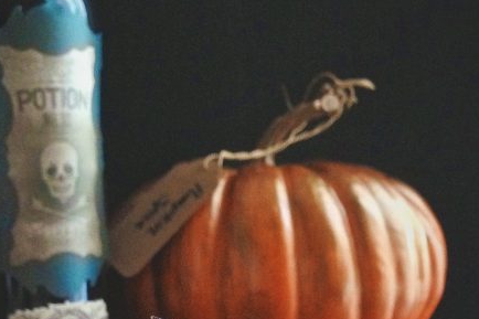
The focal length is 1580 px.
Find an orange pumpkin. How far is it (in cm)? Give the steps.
Position in the image: (297, 269)
Opposite edges: (126, 291), (445, 250)
Size in the image = √((445 - 126)² + (291 - 250)²) = 322 px
Physical size ≈ 11.8 cm
Depth = focal length × physical size / size in the image = 1580 × 11.8 / 322 = 57.9 cm
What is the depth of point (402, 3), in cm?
67.4
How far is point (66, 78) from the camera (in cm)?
52.4
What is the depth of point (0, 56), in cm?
51.2
